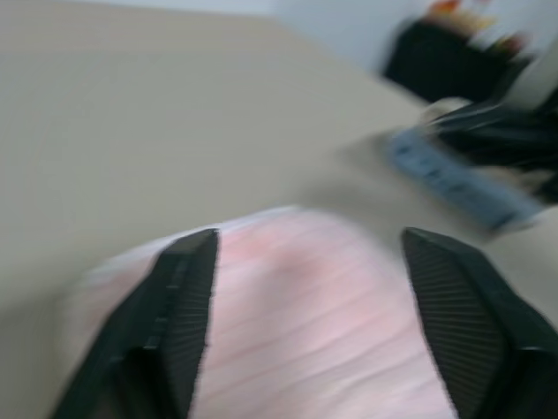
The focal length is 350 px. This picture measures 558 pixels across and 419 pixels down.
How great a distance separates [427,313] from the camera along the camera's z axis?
8.8cm

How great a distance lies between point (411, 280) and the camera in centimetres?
9.9

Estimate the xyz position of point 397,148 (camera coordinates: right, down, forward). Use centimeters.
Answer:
(13.8, -7.0, 40.3)

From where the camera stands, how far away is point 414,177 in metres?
0.398

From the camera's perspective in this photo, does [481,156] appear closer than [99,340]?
No

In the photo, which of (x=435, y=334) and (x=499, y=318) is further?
(x=435, y=334)

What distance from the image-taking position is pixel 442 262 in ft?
0.262

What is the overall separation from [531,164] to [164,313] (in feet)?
0.635

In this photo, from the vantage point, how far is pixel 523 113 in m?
0.171

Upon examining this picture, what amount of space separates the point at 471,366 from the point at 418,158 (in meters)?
0.355

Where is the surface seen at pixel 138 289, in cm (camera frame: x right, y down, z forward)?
(-2.8, 1.6, 6.8)

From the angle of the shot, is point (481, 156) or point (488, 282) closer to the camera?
point (488, 282)

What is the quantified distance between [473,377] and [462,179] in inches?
13.59

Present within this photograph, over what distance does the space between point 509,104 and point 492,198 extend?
207 millimetres

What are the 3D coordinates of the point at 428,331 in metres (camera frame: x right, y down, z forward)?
(0.038, 0.031, 0.086)

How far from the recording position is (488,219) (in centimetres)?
35.9

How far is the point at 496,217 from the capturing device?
13.89 inches

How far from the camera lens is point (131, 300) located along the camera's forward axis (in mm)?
65

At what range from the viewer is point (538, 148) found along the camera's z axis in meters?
0.167

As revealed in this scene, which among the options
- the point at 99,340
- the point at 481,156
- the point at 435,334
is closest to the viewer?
the point at 99,340

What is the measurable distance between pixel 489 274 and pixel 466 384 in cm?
2.3

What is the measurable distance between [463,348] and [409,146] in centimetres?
35.6

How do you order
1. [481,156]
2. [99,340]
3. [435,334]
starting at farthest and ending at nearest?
1. [481,156]
2. [435,334]
3. [99,340]
